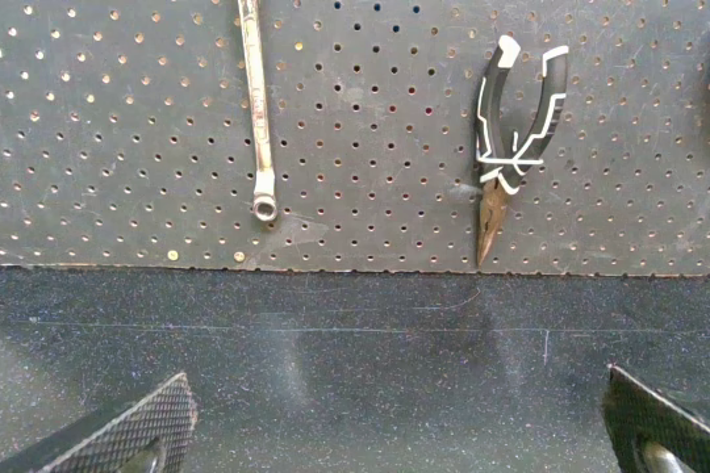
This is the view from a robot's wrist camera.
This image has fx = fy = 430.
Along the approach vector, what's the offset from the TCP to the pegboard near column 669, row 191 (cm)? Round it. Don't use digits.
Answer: twenty-six centimetres
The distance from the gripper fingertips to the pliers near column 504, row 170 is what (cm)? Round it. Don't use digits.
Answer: twenty-two centimetres
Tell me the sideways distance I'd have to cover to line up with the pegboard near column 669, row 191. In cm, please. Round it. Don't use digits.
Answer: twenty-one centimetres to the right
